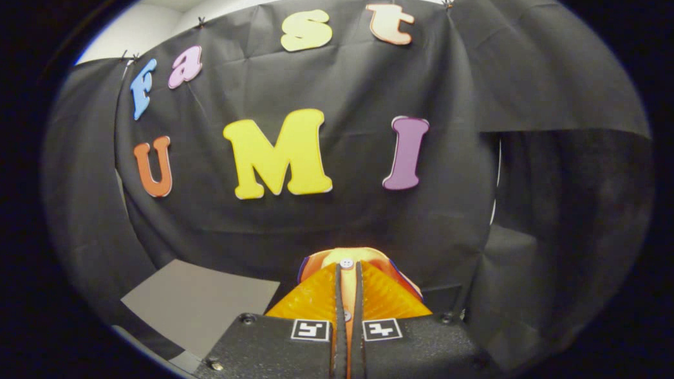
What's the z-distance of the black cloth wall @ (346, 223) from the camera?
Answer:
It's 73.8 centimetres away.
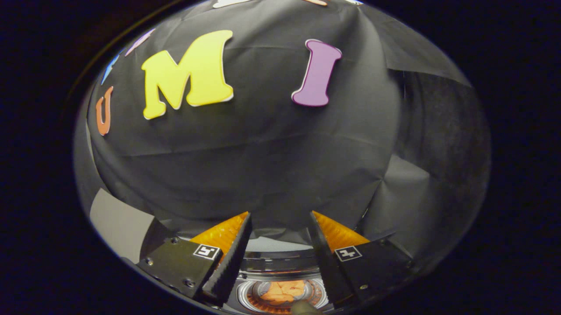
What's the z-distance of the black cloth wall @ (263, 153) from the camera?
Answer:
It's 48.8 centimetres away.
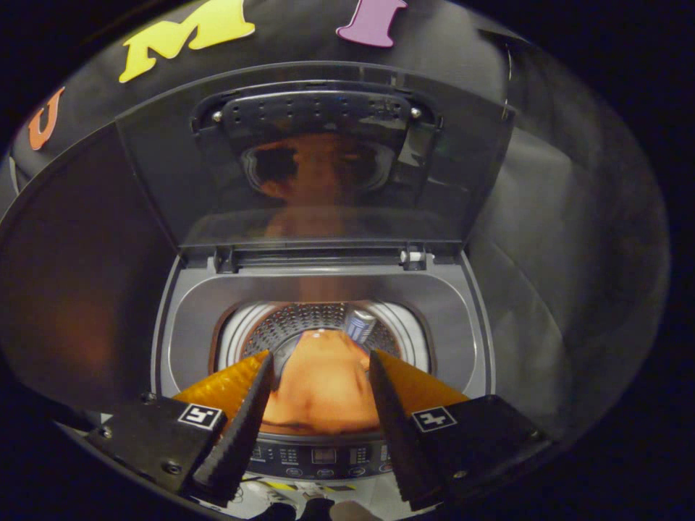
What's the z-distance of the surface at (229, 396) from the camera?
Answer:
It's 7.9 centimetres away.
